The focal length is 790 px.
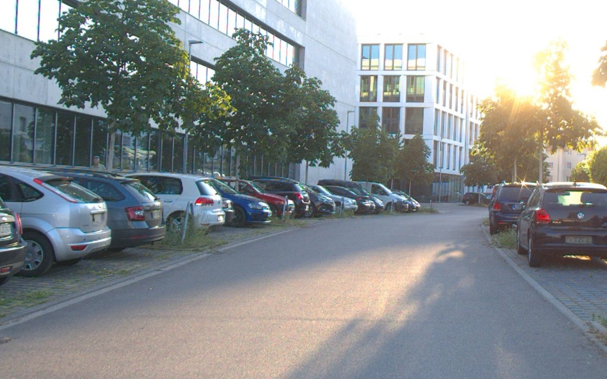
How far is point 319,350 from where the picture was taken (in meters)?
7.04

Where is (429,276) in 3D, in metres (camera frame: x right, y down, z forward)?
(1.96, 1.30, 12.33)

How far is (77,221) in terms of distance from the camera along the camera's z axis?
11.9 metres

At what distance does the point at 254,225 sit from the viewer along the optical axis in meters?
25.1

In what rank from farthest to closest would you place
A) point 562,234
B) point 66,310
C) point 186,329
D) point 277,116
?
point 277,116 > point 562,234 > point 66,310 > point 186,329

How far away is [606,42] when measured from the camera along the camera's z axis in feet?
25.7

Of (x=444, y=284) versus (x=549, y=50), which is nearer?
(x=444, y=284)

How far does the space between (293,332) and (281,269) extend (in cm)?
549

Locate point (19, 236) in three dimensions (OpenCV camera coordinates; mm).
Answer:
(-3517, 552, 10214)

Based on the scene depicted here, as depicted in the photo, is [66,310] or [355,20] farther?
[355,20]

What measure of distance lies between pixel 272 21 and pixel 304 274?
1460 inches

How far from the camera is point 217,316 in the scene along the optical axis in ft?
28.8

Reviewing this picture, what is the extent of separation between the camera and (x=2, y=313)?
28.4 ft

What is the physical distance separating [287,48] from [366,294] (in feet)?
140

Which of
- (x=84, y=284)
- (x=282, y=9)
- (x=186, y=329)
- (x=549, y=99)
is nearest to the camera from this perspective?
(x=186, y=329)

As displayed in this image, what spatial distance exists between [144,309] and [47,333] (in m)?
1.51

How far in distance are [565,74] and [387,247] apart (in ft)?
18.4

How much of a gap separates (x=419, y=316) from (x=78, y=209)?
5620mm

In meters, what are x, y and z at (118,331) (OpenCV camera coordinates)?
(-1.78, 1.31, 7.90)

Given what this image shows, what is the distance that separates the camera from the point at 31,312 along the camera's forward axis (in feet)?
29.6

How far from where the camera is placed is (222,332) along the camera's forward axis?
25.5 ft

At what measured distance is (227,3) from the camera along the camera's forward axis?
138 feet

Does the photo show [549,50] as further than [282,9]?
No
